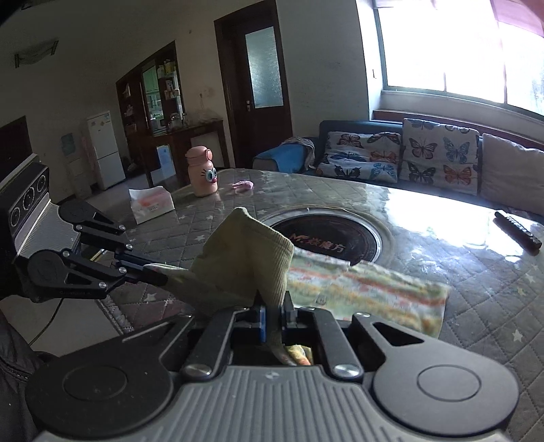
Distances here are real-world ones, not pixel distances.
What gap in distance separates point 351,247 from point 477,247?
0.896 feet

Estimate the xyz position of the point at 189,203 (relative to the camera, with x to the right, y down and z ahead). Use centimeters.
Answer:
(-25.1, -9.5, 73.2)

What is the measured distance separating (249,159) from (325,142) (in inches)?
50.12

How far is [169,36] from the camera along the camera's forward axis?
100.30 inches

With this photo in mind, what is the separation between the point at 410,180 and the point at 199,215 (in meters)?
1.55

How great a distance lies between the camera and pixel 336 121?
1968 millimetres

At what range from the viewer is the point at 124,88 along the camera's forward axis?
3791mm

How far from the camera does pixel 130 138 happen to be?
4288 millimetres

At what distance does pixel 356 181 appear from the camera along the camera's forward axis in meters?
1.67

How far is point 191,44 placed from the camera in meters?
2.45

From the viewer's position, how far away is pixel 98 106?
367.9 centimetres

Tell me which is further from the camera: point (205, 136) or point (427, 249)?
point (205, 136)

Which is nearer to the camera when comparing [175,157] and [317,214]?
[317,214]

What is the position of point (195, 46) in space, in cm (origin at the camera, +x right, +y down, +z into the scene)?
(-98.2, -240.4, 244.5)

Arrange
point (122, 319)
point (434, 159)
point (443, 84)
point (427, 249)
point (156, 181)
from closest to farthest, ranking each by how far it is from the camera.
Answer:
1. point (122, 319)
2. point (427, 249)
3. point (434, 159)
4. point (443, 84)
5. point (156, 181)

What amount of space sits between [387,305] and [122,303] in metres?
0.42

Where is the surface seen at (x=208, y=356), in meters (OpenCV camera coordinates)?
(-0.018, 0.034, 0.063)

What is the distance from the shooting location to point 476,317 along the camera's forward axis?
0.25 m

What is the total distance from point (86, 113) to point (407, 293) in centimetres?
557.1

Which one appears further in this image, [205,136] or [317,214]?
[205,136]

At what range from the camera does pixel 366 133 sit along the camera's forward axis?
1835 millimetres

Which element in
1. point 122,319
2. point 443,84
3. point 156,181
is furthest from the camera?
point 156,181

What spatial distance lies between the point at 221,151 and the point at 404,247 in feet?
9.71
